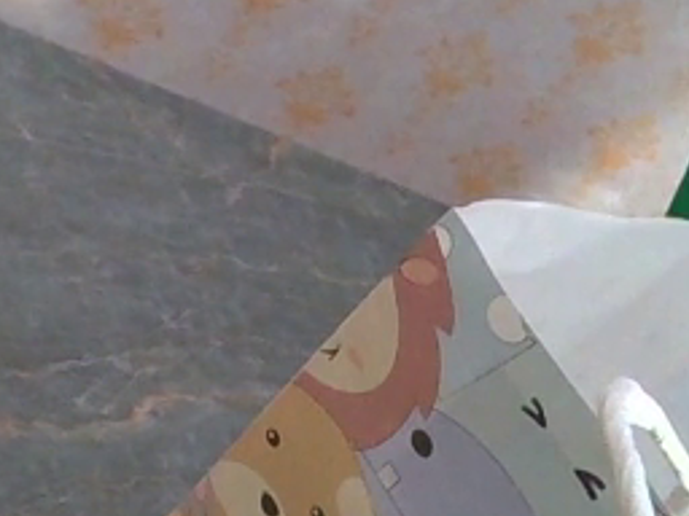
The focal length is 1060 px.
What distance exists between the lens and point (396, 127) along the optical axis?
0.756 m

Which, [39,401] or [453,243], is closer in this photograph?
[453,243]

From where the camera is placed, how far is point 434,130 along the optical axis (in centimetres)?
76.2

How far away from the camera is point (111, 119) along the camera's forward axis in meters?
0.645

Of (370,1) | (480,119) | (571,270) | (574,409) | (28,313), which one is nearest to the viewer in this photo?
(574,409)

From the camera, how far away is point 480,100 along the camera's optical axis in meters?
0.752

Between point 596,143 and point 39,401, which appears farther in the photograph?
point 596,143

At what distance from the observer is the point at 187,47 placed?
27.07 inches

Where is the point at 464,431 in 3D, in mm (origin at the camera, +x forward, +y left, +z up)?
(218, -23, -35)

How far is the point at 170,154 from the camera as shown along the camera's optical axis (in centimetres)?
65.6

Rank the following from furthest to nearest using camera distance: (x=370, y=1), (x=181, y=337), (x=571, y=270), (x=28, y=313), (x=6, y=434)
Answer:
(x=370, y=1)
(x=181, y=337)
(x=28, y=313)
(x=6, y=434)
(x=571, y=270)

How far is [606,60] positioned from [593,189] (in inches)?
4.34

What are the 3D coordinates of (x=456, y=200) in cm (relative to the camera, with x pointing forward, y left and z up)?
(80.8, -7.8, 4.2)

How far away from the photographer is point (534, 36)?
72.3 cm

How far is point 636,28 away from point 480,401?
56.6 centimetres

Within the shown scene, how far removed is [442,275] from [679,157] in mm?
632

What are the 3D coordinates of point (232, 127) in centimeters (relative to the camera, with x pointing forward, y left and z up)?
(71.6, 7.6, 8.8)

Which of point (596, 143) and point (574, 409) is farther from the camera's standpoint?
point (596, 143)

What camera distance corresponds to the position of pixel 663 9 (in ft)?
2.375

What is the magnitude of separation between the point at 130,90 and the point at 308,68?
11.9 cm

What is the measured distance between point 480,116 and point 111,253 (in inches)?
12.10

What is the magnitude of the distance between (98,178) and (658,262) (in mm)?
391

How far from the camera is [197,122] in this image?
2.282 ft
